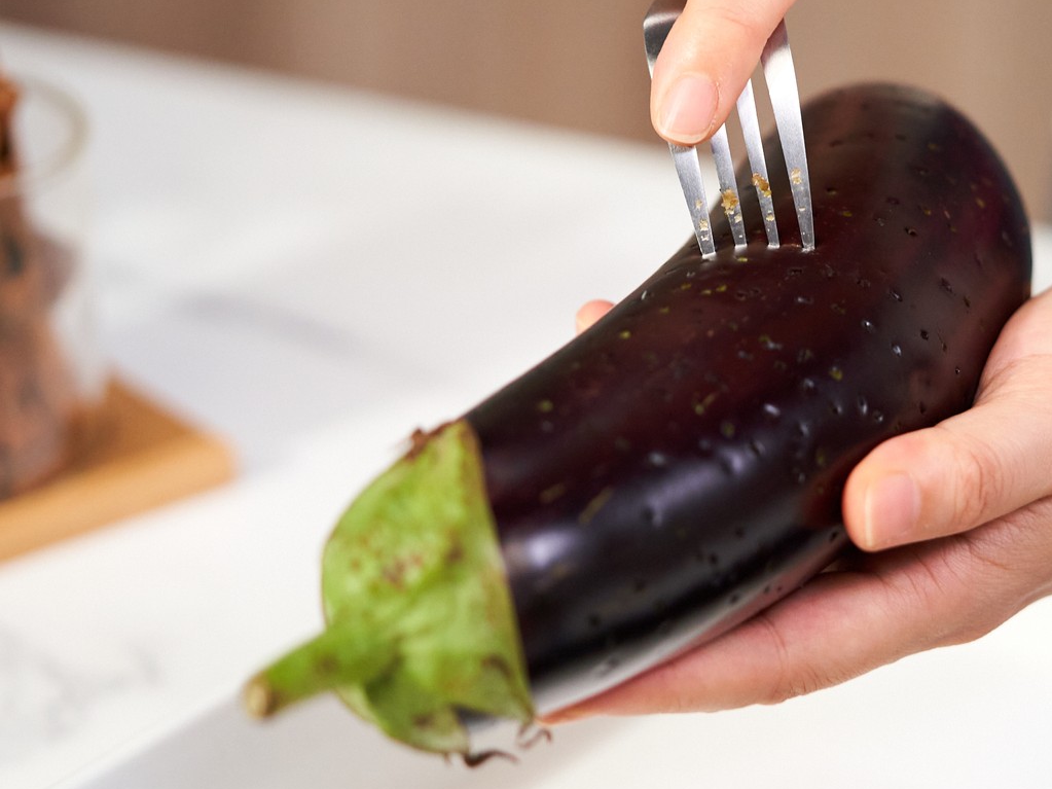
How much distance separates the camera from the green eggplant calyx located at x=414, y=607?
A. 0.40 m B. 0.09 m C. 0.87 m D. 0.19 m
A.
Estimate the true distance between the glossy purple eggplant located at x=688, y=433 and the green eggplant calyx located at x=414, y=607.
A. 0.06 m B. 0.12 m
A.
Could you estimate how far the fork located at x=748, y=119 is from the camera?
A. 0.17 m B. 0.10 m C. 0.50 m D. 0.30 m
C.
